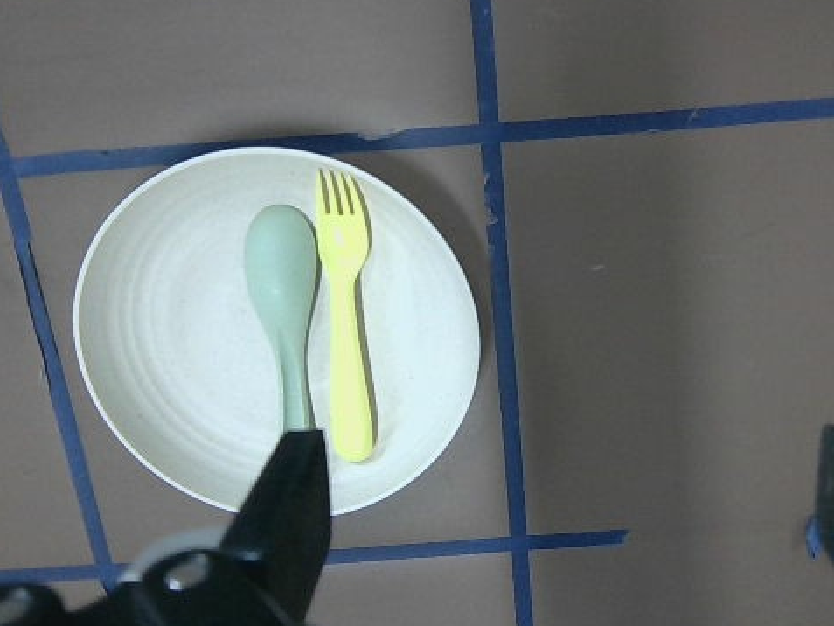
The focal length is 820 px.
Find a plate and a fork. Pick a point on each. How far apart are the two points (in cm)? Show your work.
Plate: at (177, 366), depth: about 43.4 cm
Fork: at (341, 210), depth: about 40.2 cm
Offset in the image plane: about 12.4 cm
Depth offset = 43.4 - 40.2 = 3.2 cm
Straight-line distance = sqrt(offset in the image plane^2 + depth offset^2) = sqrt(12.4^2 + 3.2^2) = 12.8 cm
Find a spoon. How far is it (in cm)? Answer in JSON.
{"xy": [282, 263], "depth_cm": 40.3}
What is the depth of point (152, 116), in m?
0.398
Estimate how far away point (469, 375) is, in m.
0.418
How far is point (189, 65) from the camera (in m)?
0.392
